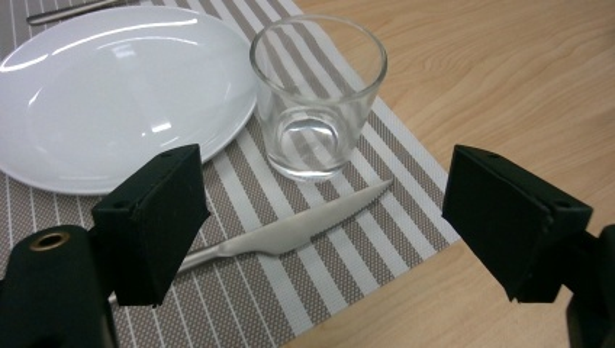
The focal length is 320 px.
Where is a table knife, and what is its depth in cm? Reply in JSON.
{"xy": [290, 234], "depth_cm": 19.7}
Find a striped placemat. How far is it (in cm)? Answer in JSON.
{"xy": [377, 239], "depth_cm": 20.4}
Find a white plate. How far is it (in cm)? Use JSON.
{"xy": [109, 94], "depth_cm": 25.3}
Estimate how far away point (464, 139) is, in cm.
25.5
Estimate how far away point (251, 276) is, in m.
0.19
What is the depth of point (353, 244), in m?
0.20
